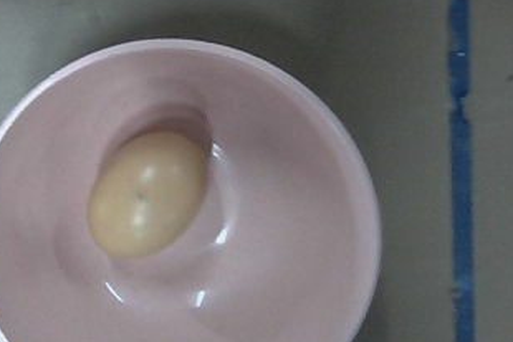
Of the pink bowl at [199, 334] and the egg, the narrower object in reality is the egg.
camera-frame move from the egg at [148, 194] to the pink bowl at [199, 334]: 0.021 metres right, 0.060 metres down and 0.016 metres forward
